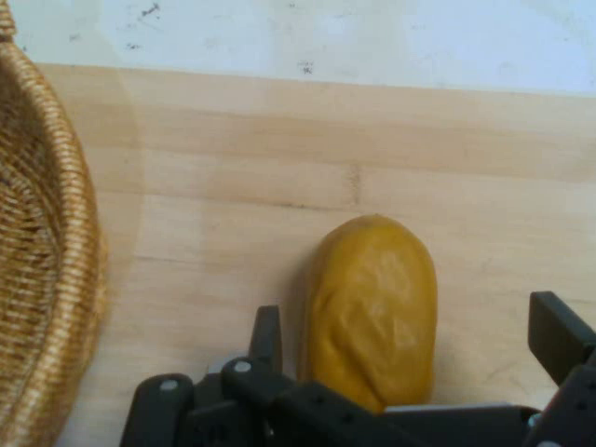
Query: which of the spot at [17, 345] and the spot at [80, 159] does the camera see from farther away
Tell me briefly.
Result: The spot at [17, 345] is further.
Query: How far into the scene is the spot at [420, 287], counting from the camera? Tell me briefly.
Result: Approximately 21.3 centimetres.
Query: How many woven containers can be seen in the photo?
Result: There is one woven container.
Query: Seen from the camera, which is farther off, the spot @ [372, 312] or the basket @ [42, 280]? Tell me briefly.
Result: The basket is further.
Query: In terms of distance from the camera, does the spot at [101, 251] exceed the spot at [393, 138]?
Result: Nope.
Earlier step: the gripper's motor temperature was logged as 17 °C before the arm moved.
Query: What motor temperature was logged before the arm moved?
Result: 17 °C
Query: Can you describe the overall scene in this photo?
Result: A glossy, mustard-yellow rounded object lies on light wood, with the black parts of a gripper around it at the bottom of the view. The curved side of a woven basket fills the left edge, and a whitish surface with a few dark marks runs across the top.
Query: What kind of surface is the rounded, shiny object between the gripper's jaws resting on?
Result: It is resting on a pale wooden surface.
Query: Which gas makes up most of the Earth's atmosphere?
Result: Nitrogen makes up most of the Earth's atmosphere.
